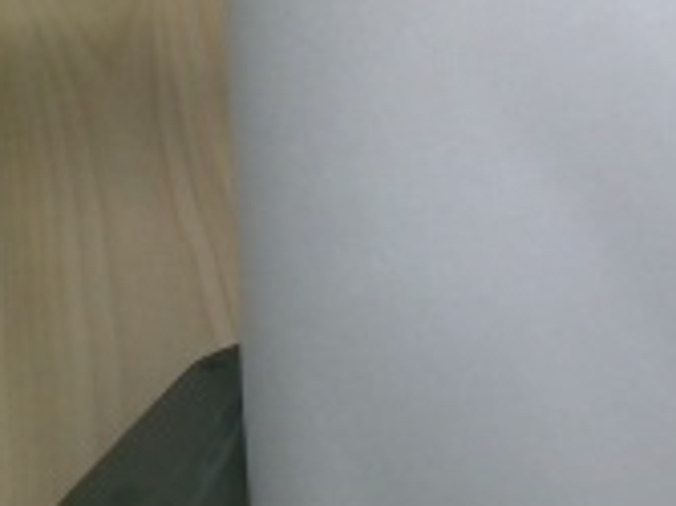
The depth of the cup wall at (568,261) is 0.058 m.
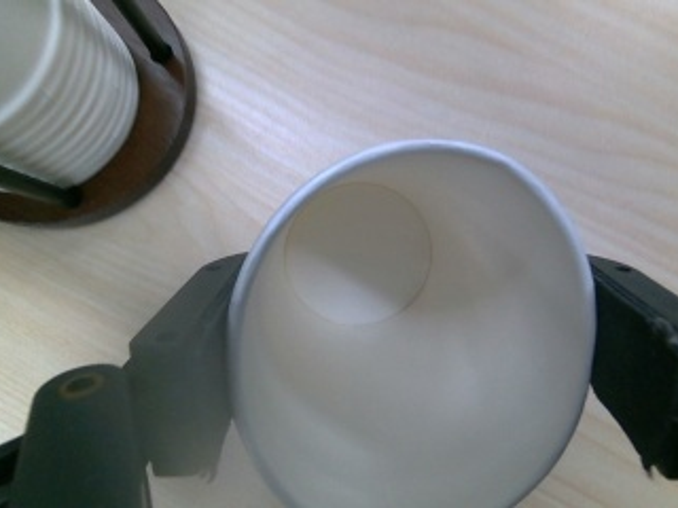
The depth of the single cup at (412,339) is 0.143 m.
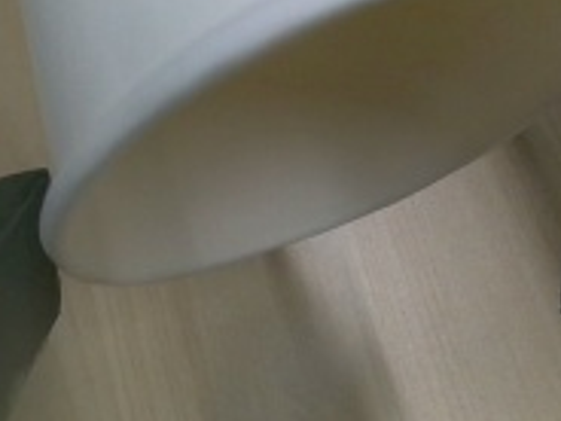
The depth of the spot at pixel (1,260) is 0.068 m.
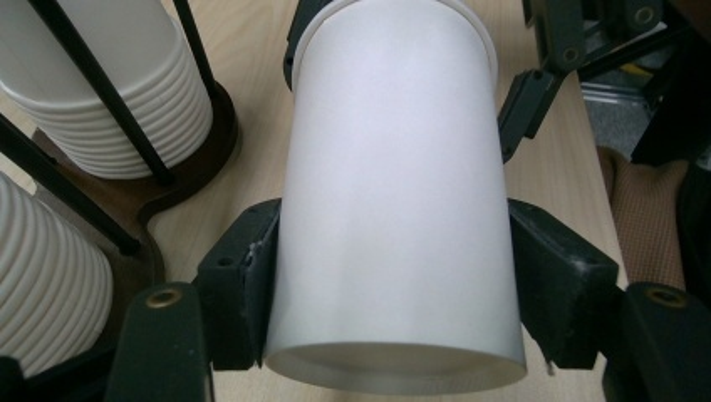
The depth of the cup at (394,191) is 0.068 m.
